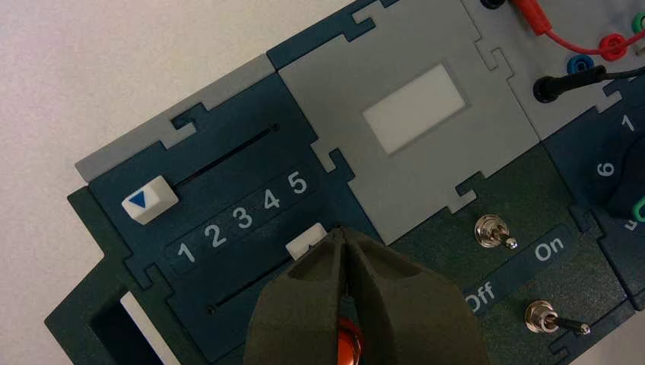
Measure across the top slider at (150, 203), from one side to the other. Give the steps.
True size ≈ 1.4 cm
Edge pixels: (140, 188), (159, 215)
Size in the image = √((159 - 140)² + (215 - 188)²) = 33 px
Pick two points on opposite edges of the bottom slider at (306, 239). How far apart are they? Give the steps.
True size ≈ 1.9 cm
Edge pixels: (289, 253), (323, 227)
Size in the image = √((323 - 289)² + (253 - 227)²) = 43 px
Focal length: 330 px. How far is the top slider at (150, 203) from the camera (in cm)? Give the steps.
Depth = focal length · true size / size in the image = 330 · 1.4 / 33 = 14.0 cm
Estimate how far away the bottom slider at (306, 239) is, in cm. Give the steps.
Depth = focal length · true size / size in the image = 330 · 1.9 / 43 = 14.6 cm
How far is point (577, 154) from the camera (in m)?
0.171
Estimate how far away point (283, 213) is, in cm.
15.3
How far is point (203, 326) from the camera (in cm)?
14.9
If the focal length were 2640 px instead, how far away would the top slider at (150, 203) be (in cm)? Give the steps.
Depth = focal length · true size / size in the image = 2640 · 1.4 / 33 = 112.0 cm
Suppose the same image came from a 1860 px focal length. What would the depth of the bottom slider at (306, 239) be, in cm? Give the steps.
Depth = focal length · true size / size in the image = 1860 · 1.9 / 43 = 82.2 cm
